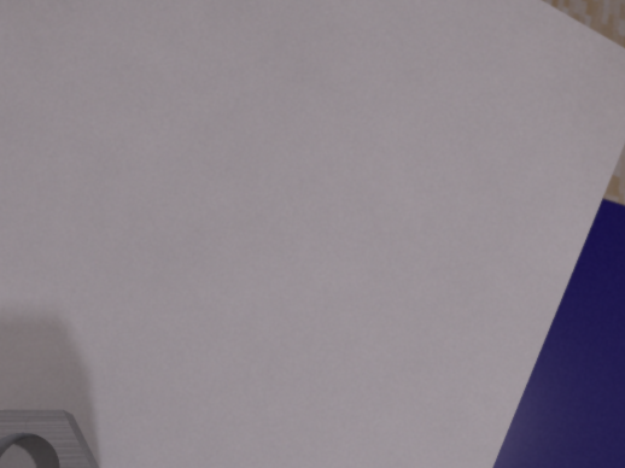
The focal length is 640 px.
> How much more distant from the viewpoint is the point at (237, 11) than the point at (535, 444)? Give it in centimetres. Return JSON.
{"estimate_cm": 4.5}
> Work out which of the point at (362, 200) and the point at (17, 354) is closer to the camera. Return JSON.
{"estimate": "point at (17, 354)"}
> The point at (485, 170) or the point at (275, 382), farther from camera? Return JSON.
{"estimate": "point at (485, 170)"}
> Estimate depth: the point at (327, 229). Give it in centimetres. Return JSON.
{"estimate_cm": 26.2}
